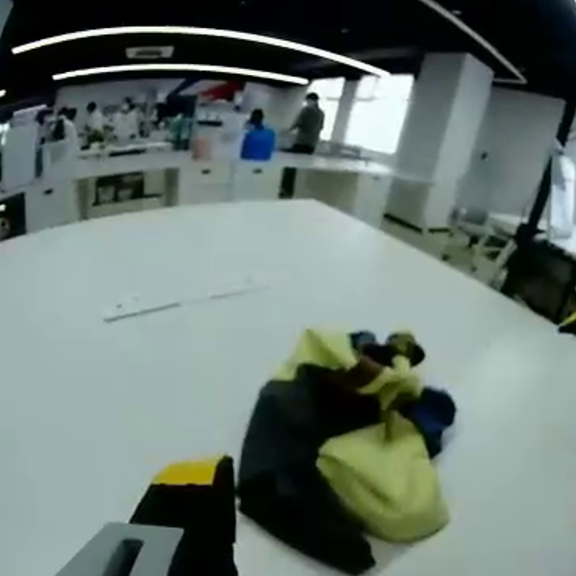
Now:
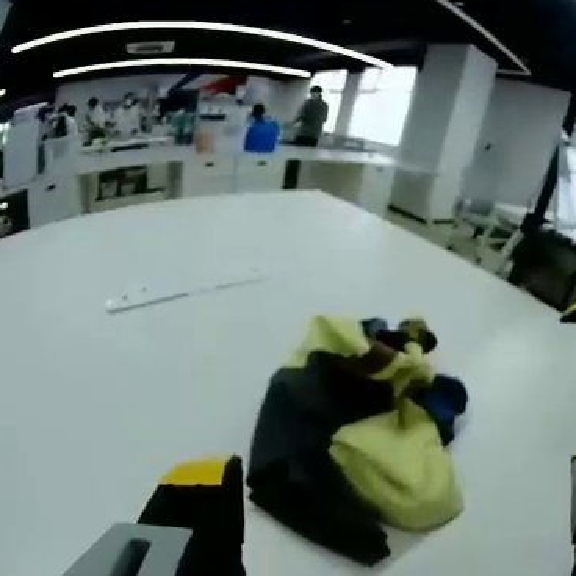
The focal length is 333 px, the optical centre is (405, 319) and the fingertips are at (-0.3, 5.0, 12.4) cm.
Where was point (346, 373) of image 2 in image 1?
[334, 386]
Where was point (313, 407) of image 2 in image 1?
[301, 422]
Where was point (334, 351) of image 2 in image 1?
[322, 364]
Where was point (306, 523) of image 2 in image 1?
[294, 535]
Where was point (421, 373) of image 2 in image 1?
[409, 386]
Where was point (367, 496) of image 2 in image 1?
[352, 508]
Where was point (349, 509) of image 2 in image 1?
[336, 521]
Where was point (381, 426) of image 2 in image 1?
[367, 439]
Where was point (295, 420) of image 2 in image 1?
[283, 434]
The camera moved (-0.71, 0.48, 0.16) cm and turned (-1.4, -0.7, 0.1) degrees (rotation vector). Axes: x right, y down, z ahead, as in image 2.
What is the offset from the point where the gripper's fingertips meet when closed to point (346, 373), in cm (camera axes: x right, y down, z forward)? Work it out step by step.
In image 1: (334, 386)
Lens distortion: small
With the camera's turn undone = (334, 386) rotated by (1.4, 0.7, -0.1) degrees = (339, 378)
Disparity in x = 339 - 346 = -7 px, too small to triangulate
Estimated depth ≈ 27.5 cm
Right of the camera = (x - centre x) · depth / focal length = (346 - 405) · 27.5 / 333 = -4.9 cm
Down from the camera = (y - centre y) · depth / focal length = (373 - 319) · 27.5 / 333 = 4.5 cm
Offset = (right, down, depth) - fingertips = (-4.9, 4.5, 27.5) - (-0.3, 5.0, 12.4) = (-4.6, -0.5, 15.1) cm
Between the fingers? no
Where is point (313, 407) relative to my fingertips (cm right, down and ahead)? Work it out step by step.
In image 1: (301, 422)
Lens distortion: small
With the camera's turn undone = (301, 422) rotated by (1.4, 0.7, -0.1) degrees = (306, 413)
Disparity in x = 306 - 313 = -7 px, too small to triangulate
Estimated depth ≈ 25.5 cm
Right of the camera ≈ -7.4 cm
Down from the camera ≈ 7.1 cm
Offset = (right, down, depth) - fingertips = (-7.4, 7.1, 25.5) - (-0.3, 5.0, 12.4) = (-7.1, 2.1, 13.1) cm
Between the fingers? no
